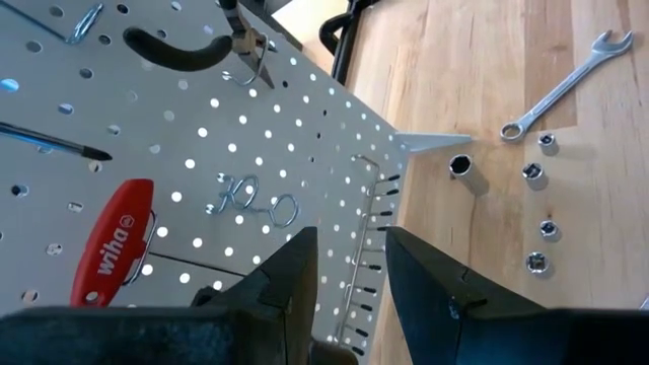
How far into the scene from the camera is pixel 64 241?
0.18 m

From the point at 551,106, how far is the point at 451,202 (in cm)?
13.5

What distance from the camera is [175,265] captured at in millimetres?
213

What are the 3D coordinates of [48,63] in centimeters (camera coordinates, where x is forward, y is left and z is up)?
(18.1, 15.5, 6.8)

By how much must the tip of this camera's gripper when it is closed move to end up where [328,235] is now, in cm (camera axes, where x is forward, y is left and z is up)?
(19.5, 0.9, -2.8)

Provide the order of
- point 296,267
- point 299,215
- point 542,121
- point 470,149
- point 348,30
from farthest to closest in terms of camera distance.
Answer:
point 348,30
point 470,149
point 542,121
point 299,215
point 296,267

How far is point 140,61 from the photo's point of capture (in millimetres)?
212

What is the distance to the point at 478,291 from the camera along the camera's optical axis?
6.4 cm

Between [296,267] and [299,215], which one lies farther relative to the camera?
[299,215]

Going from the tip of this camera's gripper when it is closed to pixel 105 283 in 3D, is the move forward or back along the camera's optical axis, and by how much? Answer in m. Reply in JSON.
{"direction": "forward", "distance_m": 0.058}

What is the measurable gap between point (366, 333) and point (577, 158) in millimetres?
247

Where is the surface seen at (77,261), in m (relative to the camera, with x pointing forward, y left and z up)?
(0.179, 0.137, -0.042)

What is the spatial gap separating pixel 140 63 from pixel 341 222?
20.7cm

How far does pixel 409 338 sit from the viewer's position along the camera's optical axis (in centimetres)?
8.6

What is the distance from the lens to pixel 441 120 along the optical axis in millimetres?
408

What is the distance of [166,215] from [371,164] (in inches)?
8.32

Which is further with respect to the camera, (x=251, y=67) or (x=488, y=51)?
(x=488, y=51)

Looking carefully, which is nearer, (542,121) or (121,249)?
(121,249)

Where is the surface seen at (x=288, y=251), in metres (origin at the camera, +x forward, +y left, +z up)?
(0.084, 0.010, -0.017)

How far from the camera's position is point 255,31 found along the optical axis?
0.827 feet

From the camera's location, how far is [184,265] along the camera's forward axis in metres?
0.22

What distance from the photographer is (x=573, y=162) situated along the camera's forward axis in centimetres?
29.4

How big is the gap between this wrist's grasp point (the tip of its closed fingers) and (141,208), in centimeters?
13.4

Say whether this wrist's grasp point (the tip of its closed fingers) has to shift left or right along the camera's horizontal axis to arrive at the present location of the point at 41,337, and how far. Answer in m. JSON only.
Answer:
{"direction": "left", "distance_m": 0.041}

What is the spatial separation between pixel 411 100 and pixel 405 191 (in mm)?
136

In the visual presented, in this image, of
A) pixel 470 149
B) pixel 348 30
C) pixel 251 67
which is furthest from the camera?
pixel 348 30

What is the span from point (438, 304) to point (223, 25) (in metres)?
0.26
